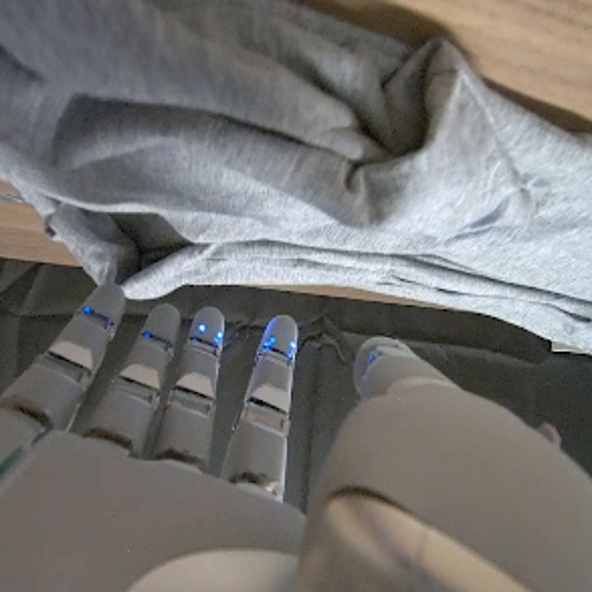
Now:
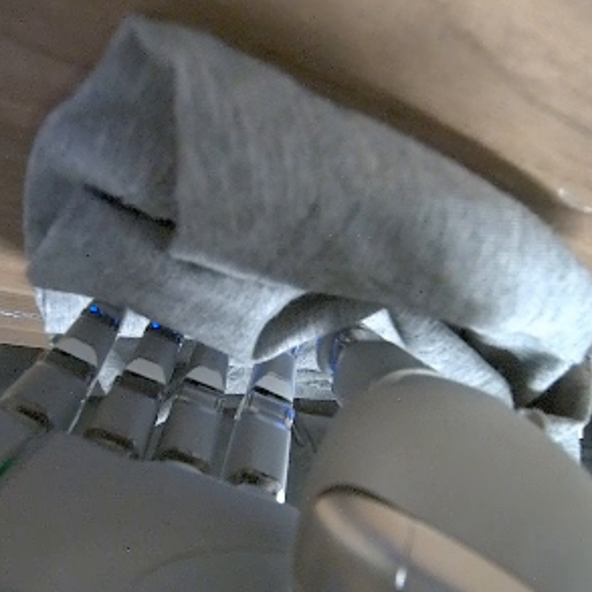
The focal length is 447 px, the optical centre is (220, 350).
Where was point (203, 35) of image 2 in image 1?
out of view
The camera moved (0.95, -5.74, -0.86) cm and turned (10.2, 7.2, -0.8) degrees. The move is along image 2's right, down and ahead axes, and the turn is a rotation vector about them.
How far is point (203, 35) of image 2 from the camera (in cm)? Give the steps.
Same point in image 1: out of view, so can't triangulate
Depth ~ 6.0 cm
